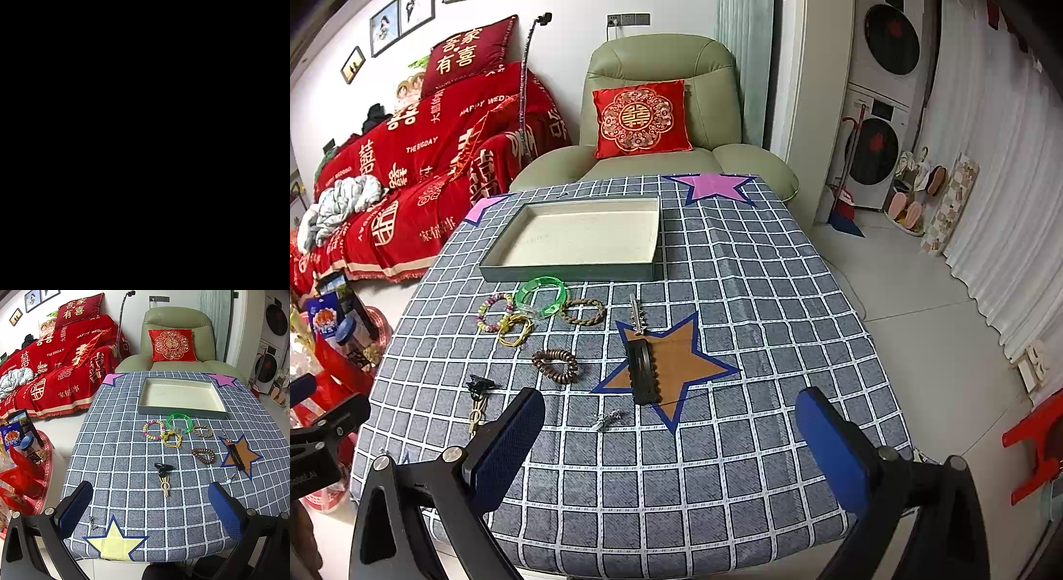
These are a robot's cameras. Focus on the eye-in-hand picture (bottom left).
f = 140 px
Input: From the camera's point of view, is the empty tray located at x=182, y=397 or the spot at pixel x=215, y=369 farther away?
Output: spot at pixel x=215, y=369
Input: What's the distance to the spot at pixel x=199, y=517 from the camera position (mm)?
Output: 226
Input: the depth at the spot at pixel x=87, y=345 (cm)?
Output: 97.0
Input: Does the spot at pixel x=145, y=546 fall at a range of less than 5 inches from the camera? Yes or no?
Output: no
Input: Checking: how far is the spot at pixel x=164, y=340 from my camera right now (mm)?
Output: 1027
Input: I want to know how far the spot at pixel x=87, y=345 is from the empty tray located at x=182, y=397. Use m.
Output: 1.055
